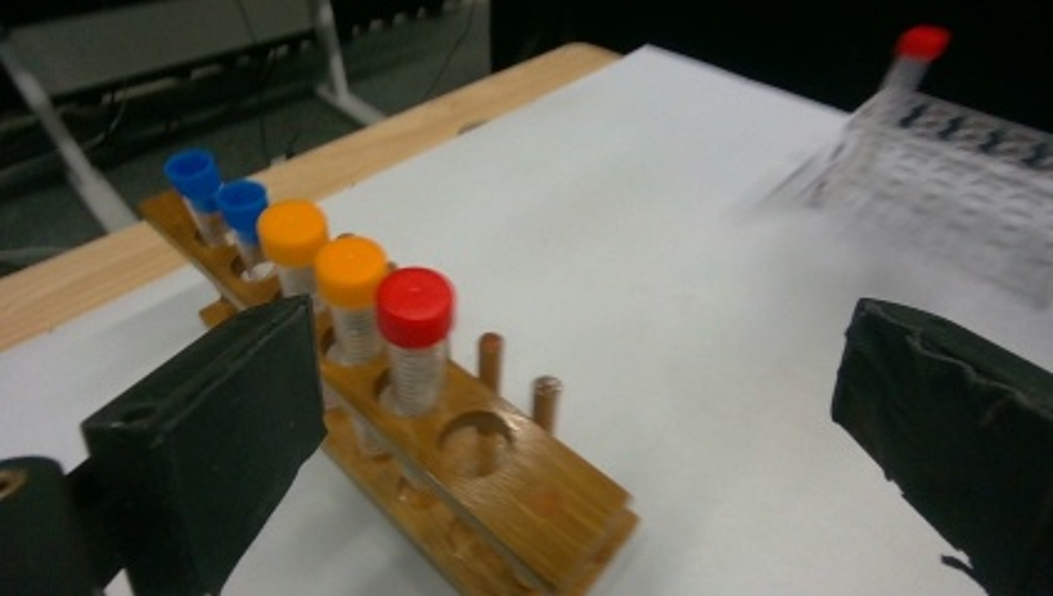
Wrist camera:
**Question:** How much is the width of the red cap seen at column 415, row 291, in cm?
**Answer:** Probably around 1.9 centimetres.

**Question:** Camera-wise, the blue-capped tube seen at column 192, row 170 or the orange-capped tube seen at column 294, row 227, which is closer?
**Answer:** The orange-capped tube.

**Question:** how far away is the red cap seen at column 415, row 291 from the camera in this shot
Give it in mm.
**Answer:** Its depth is about 142 millimetres.

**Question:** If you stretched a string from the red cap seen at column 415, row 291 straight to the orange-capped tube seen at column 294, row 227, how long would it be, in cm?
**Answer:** About 5.5 centimetres, straight-line.

